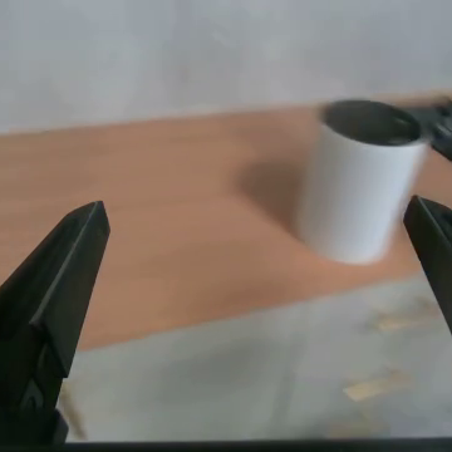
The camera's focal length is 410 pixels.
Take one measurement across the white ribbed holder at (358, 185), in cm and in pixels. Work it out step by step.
Real span: about 22.4 cm
Opposite edges: (339, 260), (381, 103)
Apparent span = sqrt((381 - 339)^2 + (260 - 103)^2) = 163 px
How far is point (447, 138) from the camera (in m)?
0.919
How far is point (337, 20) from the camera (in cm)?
94.7
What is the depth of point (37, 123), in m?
0.894
